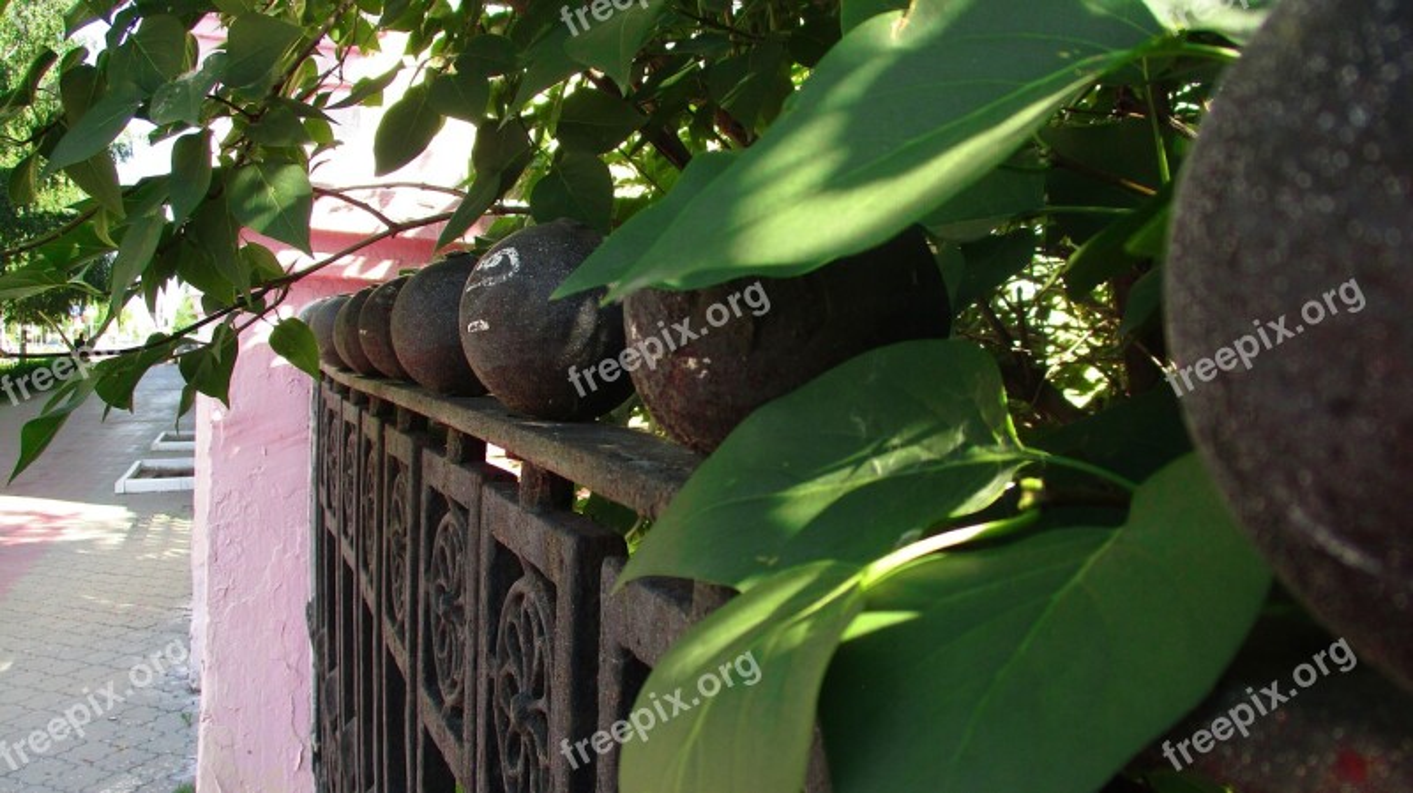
**does the weathered stone orb near column 776, row 332 sit closer to the lens than the carved metal ornament near column 449, row 610 does**
yes

**How far from the camera would you say the point at column 1378, row 428 is (centimetres)? No need to be exact.**
50 cm

**How far do you reckon the weathered stone orb near column 776, row 332 is from the carved metal ornament near column 449, row 610 (centimetres)? No need to be exact.**
69 cm

**Please report the distance between the lens and the point at column 894, row 523. (Unit: centimetres) No need to be exact.**
66 cm

**Tell me the distance from the viewpoint to the point at column 1314, row 354. (Unit: centimetres) No need to be exact.**
50 cm

**Next, the distance between the point at column 894, row 523 and the point at column 1378, row 428. (Unit: centimetres) No need to be exact.**
21 cm

**Depth estimate for the point at column 536, row 407, please. (Unit: centimetres) No need to be exact.**
122 cm

